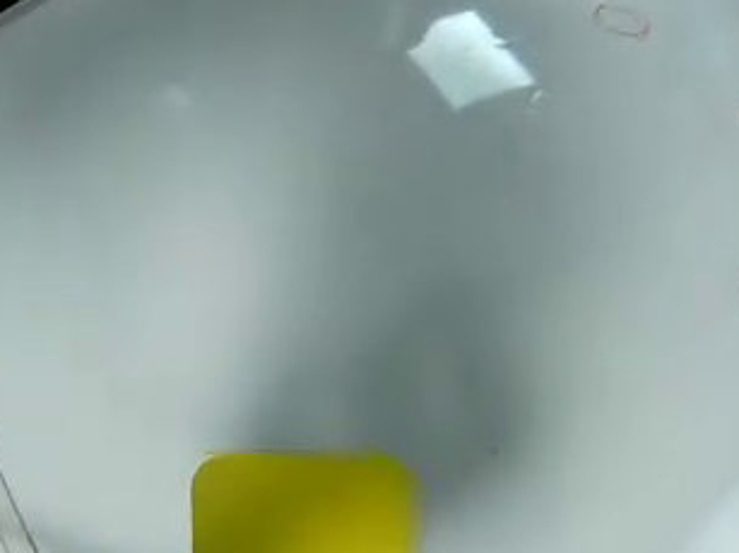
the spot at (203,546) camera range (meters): 0.082
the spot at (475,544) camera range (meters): 0.156
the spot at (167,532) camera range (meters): 0.143
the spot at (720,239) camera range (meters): 0.210
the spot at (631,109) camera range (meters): 0.223
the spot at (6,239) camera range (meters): 0.166
